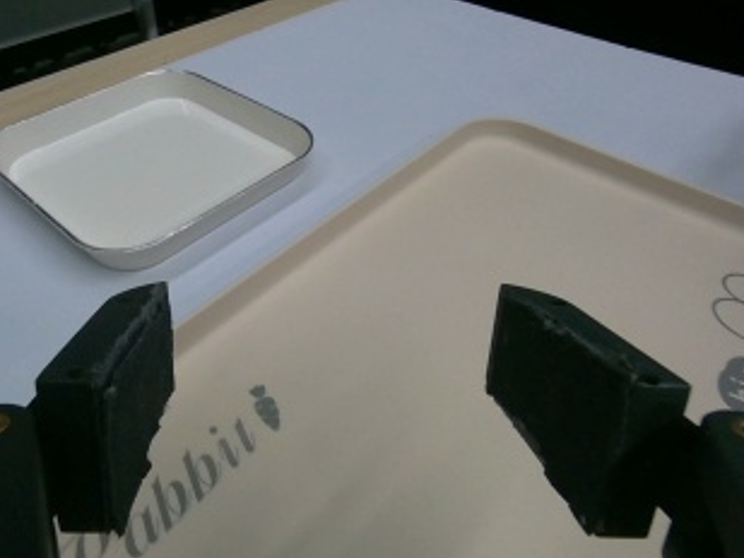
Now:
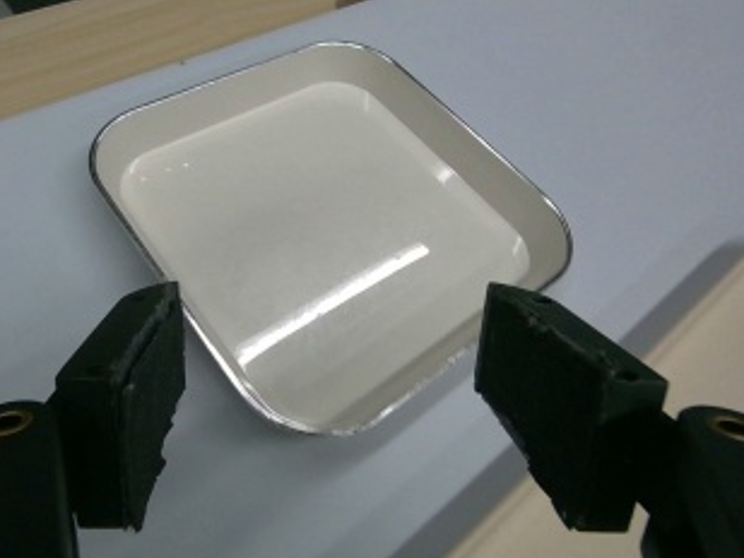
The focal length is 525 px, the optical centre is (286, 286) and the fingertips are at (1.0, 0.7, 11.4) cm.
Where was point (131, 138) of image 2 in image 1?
[13, 144]
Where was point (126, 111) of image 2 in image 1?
[7, 127]
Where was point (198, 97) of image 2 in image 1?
[60, 114]
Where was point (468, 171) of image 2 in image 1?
[252, 125]
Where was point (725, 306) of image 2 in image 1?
[441, 167]
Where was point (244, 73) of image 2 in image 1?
[90, 97]
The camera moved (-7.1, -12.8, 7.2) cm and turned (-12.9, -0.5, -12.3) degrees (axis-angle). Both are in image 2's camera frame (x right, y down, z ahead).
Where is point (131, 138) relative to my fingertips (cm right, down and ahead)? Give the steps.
Match in image 1: (13, 144)
Lens distortion: small
With the camera's turn undone = (13, 144) rotated by (12.9, 0.5, 12.3) degrees = (44, -55)
Parallax in y = -55 − 138 = -193 px
Pixels from centre = -55 − 286 = -341 px
Depth = (focal length × move down − pixels from centre × move ahead) ÷ parallax = (525 × (-12.8) − (-341) × 7.2) ÷ (-193) = (-6720 − (-2455.2)) ÷ (-193) = -4264.8 ÷ (-193) = 22.1 cm
Right of the camera = (x − centre x) × depth ÷ focal length = (131 − 286) × 22.1 ÷ 525 = -6.5 cm
Down from the camera = (y − centre y) × depth ÷ focal length = (138 − 286) × 22.1 ÷ 525 = -6.2 cm
Offset = (right, down, depth) − fingertips = (-6.5, -6.2, 22.1) − (1.0, 0.7, 11.4) = (-7.5, -6.9, 10.7) cm
Between the fingers? no
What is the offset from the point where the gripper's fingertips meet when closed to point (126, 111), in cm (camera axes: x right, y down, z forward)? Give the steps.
Match in image 1: (7, 127)
Lens distortion: small
With the camera's turn undone = (7, 127) rotated by (12.9, 0.5, 12.3) degrees = (39, -77)
Parallax in y = -77 − 111 = -188 px
Pixels from centre = -77 − 286 = -363 px
Depth = (focal length × move down − pixels from centre × move ahead) ÷ parallax = (525 × (-12.8) − (-363) × 7.2) ÷ (-188) = (-6720 − (-2613.6)) ÷ (-188) = -4106.4 ÷ (-188) = 21.8 cm
Right of the camera = (x − centre x) × depth ÷ focal length = (126 − 286) × 21.8 ÷ 525 = -6.6 cm
Down from the camera = (y − centre y) × depth ÷ focal length = (111 − 286) × 21.8 ÷ 525 = -7.3 cm
Offset = (right, down, depth) − fingertips = (-6.6, -7.3, 21.8) − (1.0, 0.7, 11.4) = (-7.6, -8.0, 10.4) cm
Between the fingers? no
